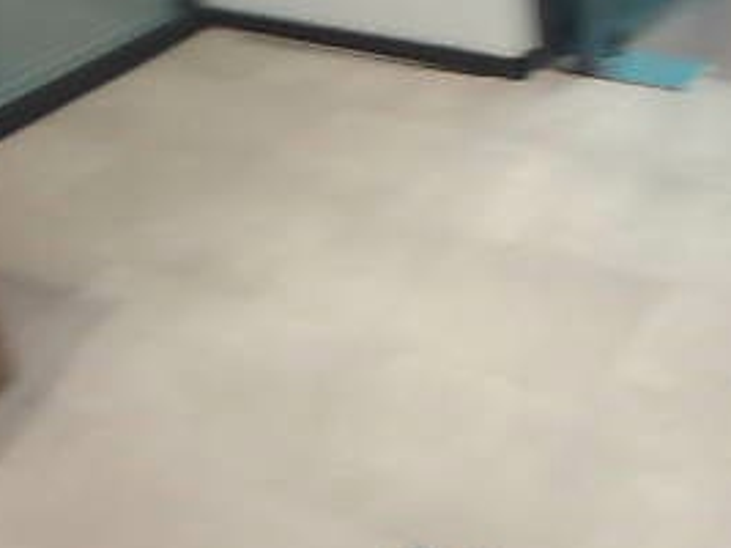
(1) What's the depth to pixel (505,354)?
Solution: About 1.88 m
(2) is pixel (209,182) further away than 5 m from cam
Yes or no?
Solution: No
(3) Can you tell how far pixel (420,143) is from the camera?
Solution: About 2.49 m
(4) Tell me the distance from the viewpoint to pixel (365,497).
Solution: About 1.69 m
